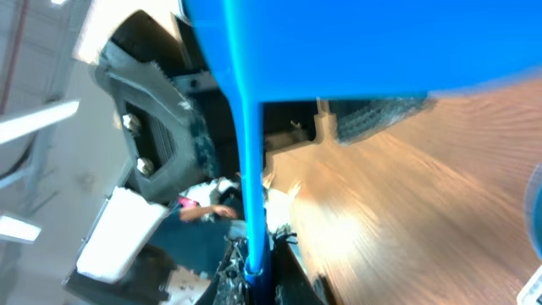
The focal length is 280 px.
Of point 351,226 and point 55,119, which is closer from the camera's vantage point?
point 351,226

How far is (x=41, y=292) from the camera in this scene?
161.87 inches

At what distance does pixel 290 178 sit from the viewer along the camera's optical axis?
1.09m

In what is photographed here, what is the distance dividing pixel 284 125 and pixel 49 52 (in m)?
4.32

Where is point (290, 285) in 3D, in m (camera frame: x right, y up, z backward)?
(0.005, -0.030, -0.062)

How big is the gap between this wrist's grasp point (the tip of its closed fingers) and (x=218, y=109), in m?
0.09

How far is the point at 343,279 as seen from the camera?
58.9cm

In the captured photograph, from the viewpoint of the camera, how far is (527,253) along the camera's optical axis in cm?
32.2

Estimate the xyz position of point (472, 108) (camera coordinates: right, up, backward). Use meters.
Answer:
(0.350, 0.074, -0.466)

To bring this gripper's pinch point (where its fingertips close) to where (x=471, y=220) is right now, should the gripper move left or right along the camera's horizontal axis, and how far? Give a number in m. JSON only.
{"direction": "right", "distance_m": 0.293}

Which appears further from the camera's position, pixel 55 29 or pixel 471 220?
pixel 55 29

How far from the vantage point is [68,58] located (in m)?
3.46

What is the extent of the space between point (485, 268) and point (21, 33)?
14.671ft

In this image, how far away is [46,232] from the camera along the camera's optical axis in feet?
13.14

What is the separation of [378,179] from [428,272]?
0.23m

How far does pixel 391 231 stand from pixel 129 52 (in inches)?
20.39

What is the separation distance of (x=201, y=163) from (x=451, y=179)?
45.4 centimetres

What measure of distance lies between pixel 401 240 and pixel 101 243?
47.2 cm

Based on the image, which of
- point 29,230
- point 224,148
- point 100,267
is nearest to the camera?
point 224,148

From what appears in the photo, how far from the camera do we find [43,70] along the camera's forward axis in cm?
337.1

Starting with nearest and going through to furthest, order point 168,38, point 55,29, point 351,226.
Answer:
point 168,38 → point 351,226 → point 55,29

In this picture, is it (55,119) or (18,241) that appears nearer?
(55,119)

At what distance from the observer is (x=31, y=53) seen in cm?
325.3

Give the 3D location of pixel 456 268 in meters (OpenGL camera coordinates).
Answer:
(0.267, -0.167, -0.385)

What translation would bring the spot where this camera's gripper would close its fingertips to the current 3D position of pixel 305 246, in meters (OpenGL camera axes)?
(0.105, -0.237, -0.694)

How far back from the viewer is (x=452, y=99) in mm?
514

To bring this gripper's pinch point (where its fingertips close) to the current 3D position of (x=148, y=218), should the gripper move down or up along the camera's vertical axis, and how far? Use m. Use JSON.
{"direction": "down", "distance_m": 0.037}
